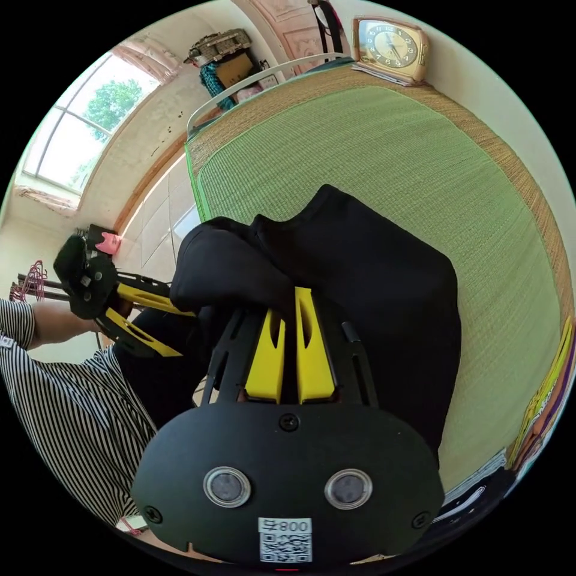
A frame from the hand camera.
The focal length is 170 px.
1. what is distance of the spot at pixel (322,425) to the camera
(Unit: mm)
Roughly 43 millimeters.
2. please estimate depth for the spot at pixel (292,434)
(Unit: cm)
Roughly 4 centimeters from the viewpoint.
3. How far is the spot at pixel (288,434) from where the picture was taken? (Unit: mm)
Approximately 41 millimeters.
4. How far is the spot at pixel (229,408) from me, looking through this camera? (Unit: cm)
The depth is 5 centimeters.
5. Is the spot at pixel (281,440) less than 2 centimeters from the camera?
no
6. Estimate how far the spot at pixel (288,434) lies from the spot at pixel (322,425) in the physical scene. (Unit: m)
Straight line: 0.01 meters.
